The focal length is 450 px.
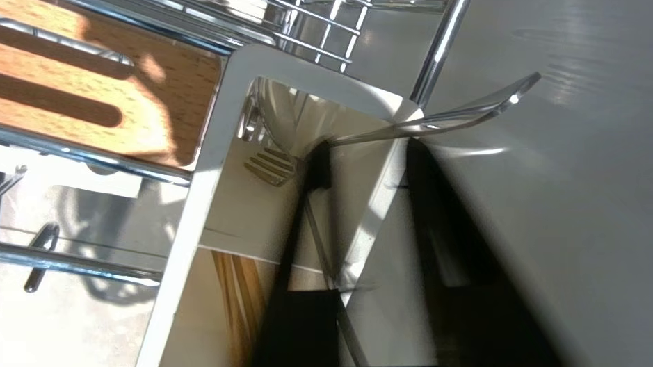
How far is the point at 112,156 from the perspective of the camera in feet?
0.698

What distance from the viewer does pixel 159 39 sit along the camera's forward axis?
0.199 metres

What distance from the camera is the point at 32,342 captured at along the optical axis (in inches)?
32.65

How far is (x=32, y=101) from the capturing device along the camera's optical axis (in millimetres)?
198

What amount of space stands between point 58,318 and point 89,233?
0.180 m

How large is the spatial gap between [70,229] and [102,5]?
692mm

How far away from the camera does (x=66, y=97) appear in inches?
7.86

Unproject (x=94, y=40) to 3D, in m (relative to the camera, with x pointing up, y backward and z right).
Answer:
(0.061, -0.194, -0.099)

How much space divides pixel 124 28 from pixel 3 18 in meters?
0.045

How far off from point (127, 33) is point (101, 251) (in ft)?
2.309

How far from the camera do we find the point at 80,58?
0.195 meters

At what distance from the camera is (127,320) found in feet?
2.765

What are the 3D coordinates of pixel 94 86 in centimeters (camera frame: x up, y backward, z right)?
(4.3, -20.0, -10.2)

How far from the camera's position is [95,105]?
20.3 cm

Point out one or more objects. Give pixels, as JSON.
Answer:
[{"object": "spoon", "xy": [448, 116]}]
